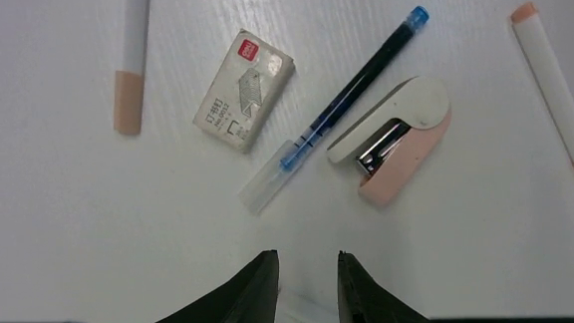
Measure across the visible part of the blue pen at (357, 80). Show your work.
Real size: about 14.2 cm
Edges: (246, 206), (423, 8)
Apparent size = sqrt((423 - 246)^2 + (206 - 8)^2) = 266 px
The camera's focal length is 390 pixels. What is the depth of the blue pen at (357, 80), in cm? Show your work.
Distance = focal length * real size / apparent size = 390 * 14.2 / 266 = 20.8 cm
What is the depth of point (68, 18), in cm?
20.1
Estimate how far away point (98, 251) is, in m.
0.22
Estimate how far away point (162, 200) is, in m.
0.22
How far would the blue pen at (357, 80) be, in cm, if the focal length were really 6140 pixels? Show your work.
Distance = focal length * real size / apparent size = 6140 * 14.2 / 266 = 327.8 cm
